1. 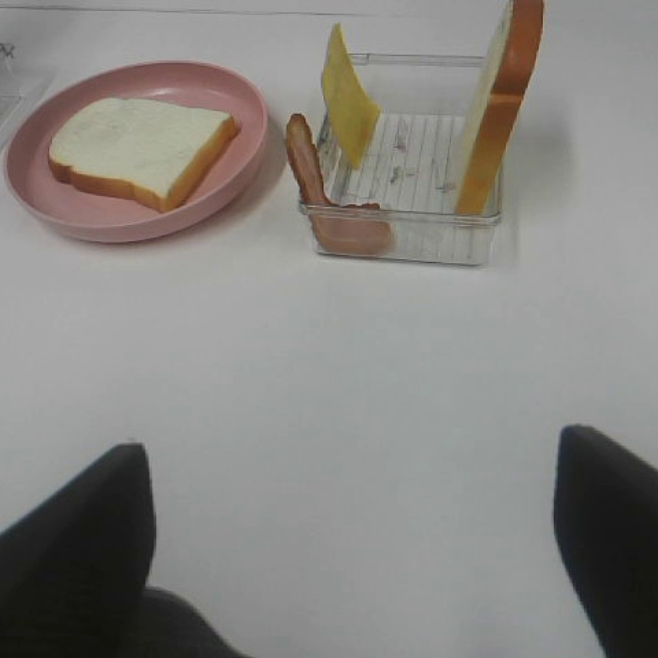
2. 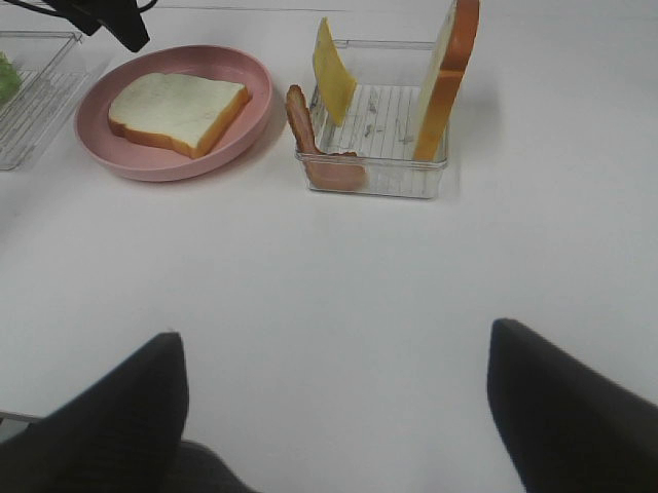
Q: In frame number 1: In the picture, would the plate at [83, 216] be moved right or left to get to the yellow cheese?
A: right
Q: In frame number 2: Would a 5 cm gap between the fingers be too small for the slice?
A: Yes.
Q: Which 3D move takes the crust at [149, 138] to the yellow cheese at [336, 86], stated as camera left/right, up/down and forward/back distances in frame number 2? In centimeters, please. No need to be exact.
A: right by 19, up by 6, forward by 2
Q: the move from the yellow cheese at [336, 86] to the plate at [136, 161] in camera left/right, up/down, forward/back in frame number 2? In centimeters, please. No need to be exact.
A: left by 20, down by 8, back by 3
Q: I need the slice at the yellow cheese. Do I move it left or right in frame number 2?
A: right
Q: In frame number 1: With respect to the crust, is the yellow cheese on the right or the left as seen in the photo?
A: right
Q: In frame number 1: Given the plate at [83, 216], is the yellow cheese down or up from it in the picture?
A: up
